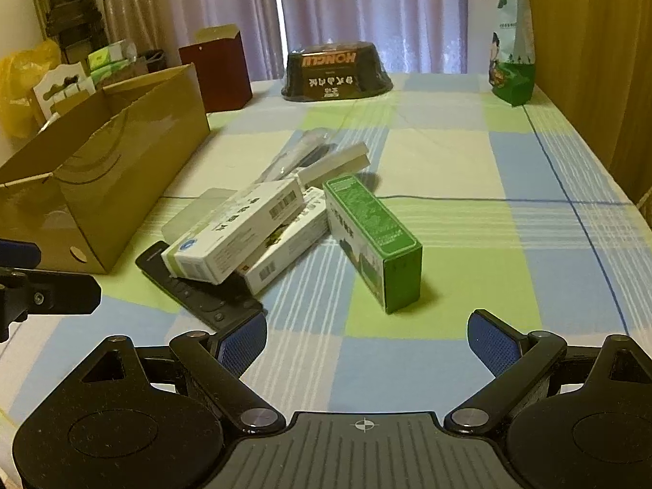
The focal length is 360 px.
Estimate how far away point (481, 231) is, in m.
0.328
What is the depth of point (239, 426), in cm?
5.2
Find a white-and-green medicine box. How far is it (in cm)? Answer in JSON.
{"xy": [235, 236], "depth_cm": 26.5}
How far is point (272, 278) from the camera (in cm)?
29.9
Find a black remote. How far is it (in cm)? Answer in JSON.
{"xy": [197, 294], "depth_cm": 27.1}
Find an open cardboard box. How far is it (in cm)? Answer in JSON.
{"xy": [100, 183], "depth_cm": 30.4}
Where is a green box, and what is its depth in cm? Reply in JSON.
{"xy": [375, 236], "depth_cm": 24.9}
